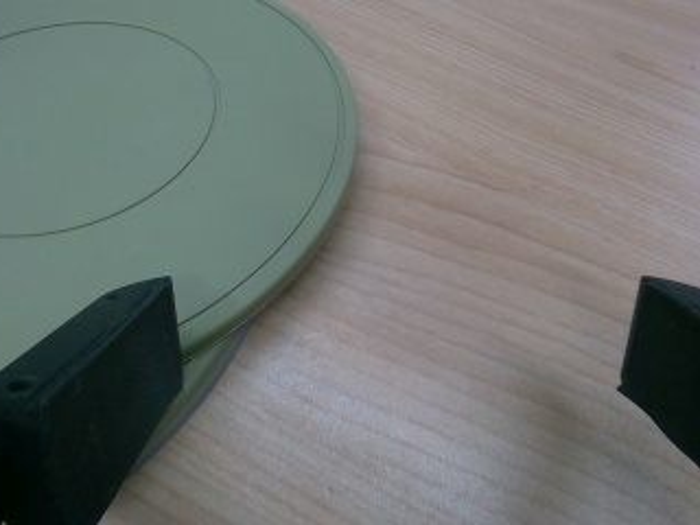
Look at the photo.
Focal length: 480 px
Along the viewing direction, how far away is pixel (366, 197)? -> 140 millimetres
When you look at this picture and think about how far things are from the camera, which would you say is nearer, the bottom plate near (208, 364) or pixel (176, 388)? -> pixel (176, 388)
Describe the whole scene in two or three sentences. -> A round, flat green object with circular lines on its top rests over another disc-like piece at the left of a light wood-grain surface. Two black gripper jaws reach in from the lower left and the right edge. The rest of the surface is empty.
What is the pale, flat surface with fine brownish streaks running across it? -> A wood-grain tabletop
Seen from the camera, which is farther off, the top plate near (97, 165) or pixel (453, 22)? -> pixel (453, 22)
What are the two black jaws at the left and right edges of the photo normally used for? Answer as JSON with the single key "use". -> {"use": "gripping and holding objects"}
